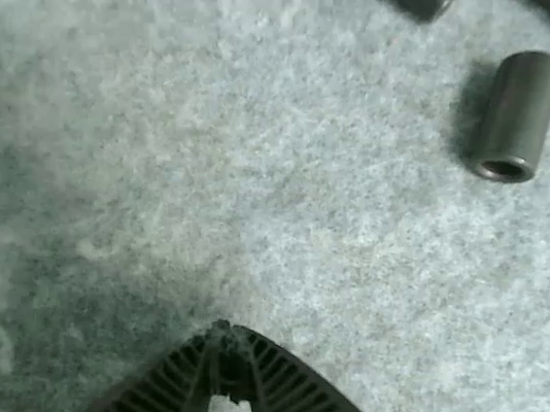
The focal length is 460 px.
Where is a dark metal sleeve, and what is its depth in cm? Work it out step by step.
Location: (528, 79)
Edge pixels: (499, 180), (535, 51)
Apparent span = √((535 - 499)² + (180 - 51)²) = 134 px
Actual span ≈ 3.6 cm
Distance from the camera = focal length · actual span / apparent span = 460 · 3.6 / 134 = 12.4 cm
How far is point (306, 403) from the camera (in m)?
0.095
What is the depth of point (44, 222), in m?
0.136
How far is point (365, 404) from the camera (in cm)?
13.2
